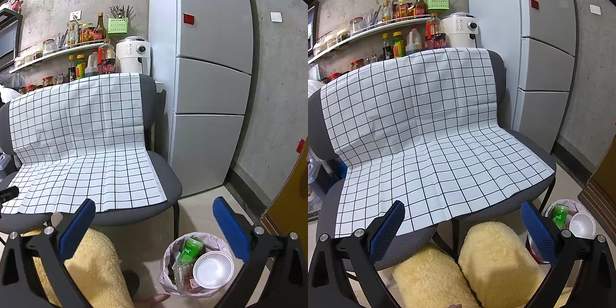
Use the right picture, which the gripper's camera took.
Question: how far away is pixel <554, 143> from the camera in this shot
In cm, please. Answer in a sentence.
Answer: From where the picture was taken, pixel <554, 143> is about 110.1 cm away.

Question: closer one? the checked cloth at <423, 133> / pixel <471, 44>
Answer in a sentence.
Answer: Checking the checked cloth at <423, 133> against pixel <471, 44>, the one with less depth is the checked cloth at <423, 133>.

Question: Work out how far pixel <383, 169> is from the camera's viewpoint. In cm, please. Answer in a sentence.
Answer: By my estimate, pixel <383, 169> is 45.2 cm from the camera.

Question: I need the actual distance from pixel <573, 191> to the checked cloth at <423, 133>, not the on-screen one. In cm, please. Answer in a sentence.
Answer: The distance separating pixel <573, 191> and the checked cloth at <423, 133> is roughly 109.8 cm.

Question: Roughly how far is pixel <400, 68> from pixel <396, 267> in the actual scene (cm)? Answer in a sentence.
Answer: The straight-line distance between pixel <400, 68> and pixel <396, 267> is 58.2 cm.

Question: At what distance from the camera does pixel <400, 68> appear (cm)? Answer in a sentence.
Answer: Pixel <400, 68> has a depth from the camera of 40.3 cm.

